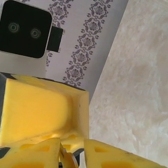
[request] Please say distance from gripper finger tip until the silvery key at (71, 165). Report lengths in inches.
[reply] 0.3 in
